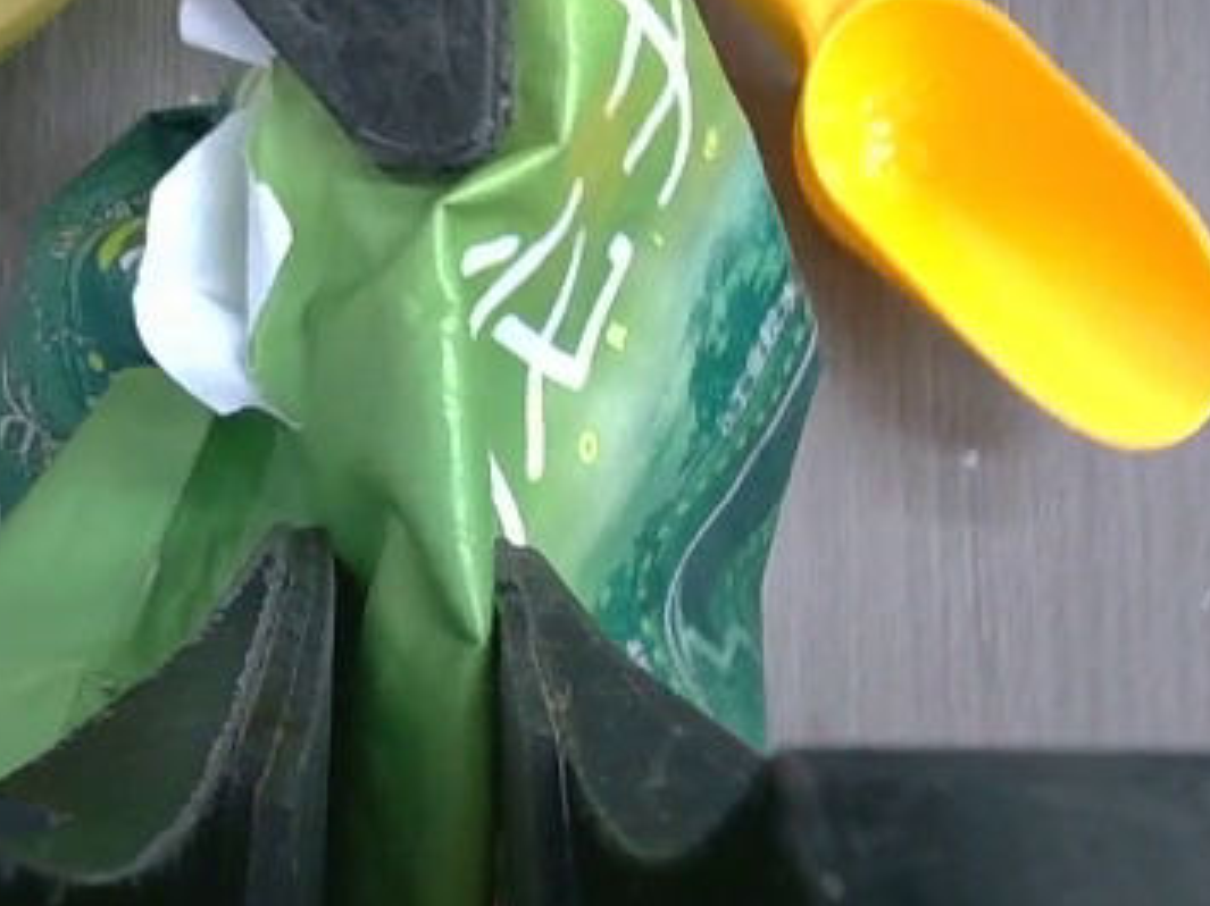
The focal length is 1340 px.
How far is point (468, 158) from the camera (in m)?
0.125
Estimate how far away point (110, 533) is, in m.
0.148
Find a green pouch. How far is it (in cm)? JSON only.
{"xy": [553, 345], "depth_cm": 14.7}
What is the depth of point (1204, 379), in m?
0.299
